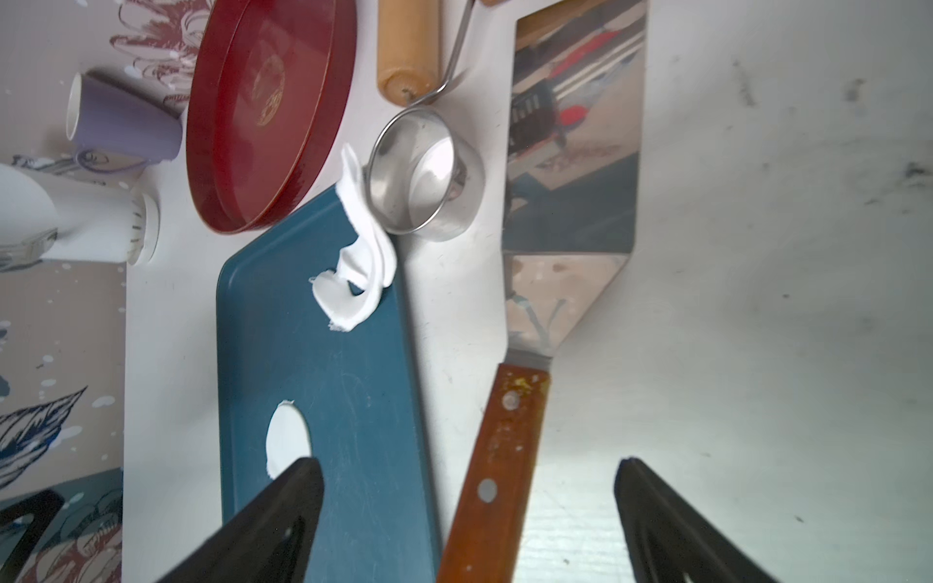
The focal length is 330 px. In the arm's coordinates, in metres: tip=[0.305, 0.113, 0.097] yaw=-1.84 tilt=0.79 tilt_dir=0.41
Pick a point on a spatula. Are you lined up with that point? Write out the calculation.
Spatula: pixel (521, 385)
Where the gripper would land if it went straight down: (513, 444)
Error right in the picture ≈ -0.002 m
Error up in the picture ≈ 0.018 m
Picture right, in the arm's axes = (cos(yaw), sin(yaw)) = (cos(-1.84), sin(-1.84)) = (-0.266, -0.964)
Picture up, in the arm's axes = (-sin(yaw), cos(yaw)) = (0.964, -0.266)
Move = error right × picture right + error up × picture up = -0.002 × (-0.266, -0.964) + 0.018 × (0.964, -0.266) = (0.018, -0.003) m
Goal = tip + move = (0.305, 0.113) + (0.018, -0.003) = (0.323, 0.110) m
Distance to move = √(0.018² + (-0.003)²) = 0.018 m
Lined up (within 0.02 m)? 0.018 < 0.02, so yes
